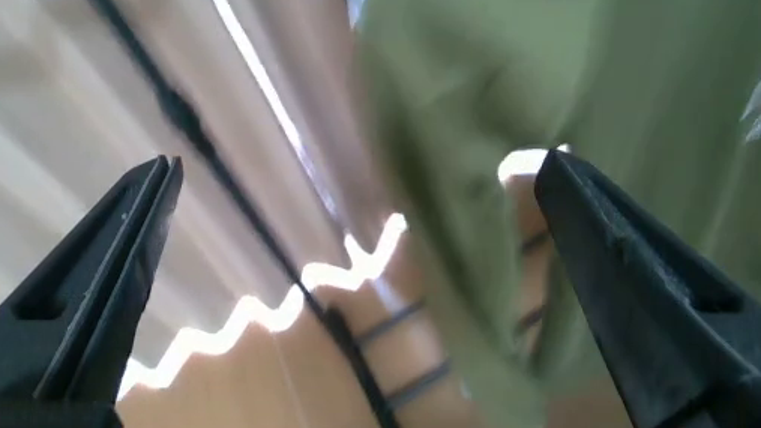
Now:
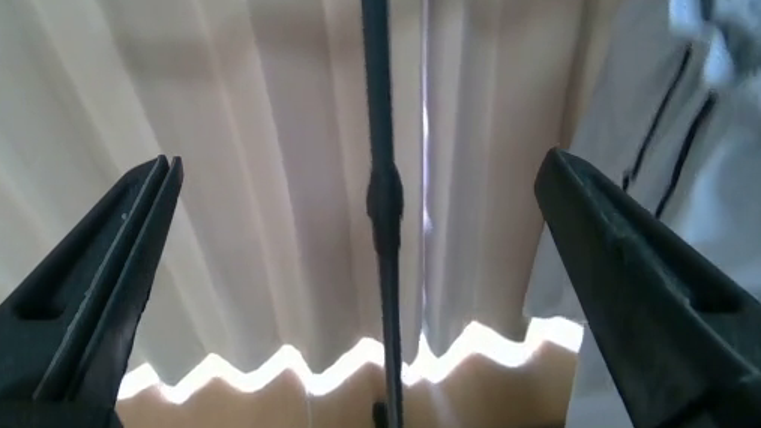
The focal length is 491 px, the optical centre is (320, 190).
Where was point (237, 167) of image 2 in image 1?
[106, 145]
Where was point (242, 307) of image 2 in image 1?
[177, 271]
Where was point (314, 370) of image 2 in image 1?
[272, 307]
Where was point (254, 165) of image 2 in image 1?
[119, 139]
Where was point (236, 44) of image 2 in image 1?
[46, 37]
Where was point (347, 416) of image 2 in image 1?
[308, 332]
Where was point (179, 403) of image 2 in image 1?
[164, 378]
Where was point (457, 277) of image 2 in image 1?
[347, 177]
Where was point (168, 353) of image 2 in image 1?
[135, 338]
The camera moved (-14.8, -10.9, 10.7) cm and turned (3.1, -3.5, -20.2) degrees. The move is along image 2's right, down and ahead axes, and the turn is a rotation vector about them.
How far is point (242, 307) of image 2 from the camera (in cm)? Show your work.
Same point in image 1: (177, 271)
Lens distortion: small
With the camera's turn undone = (177, 271) rotated by (-3.1, 3.5, 20.2) degrees = (184, 247)
Disparity in y = 247 − 307 = -60 px
Pixels from centre = 247 − 190 = 57 px
Depth = (focal length × move down − pixels from centre × move ahead) / disparity = (491 × (-10.9) − 57 × 10.7) / (-60) = (-5351.9 − 609.9) / (-60) = -5961.8 / (-60) = 99.4 cm
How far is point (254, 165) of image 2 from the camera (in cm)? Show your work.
Same point in image 1: (119, 139)
Lens distortion: small
With the camera's turn undone = (119, 139) rotated by (-3.1, 3.5, 20.2) degrees = (178, 107)
Disparity in x = 178 − 254 = -76 px
Pixels from centre = 178 − 320 = -142 px
Depth = (focal length × move right − pixels from centre × move ahead) / disparity = (491 × (-14.8) − (-142) × 10.7) / (-76) = (-7266.8 − (-1519.4)) / (-76) = -5747.4 / (-76) = 75.6 cm
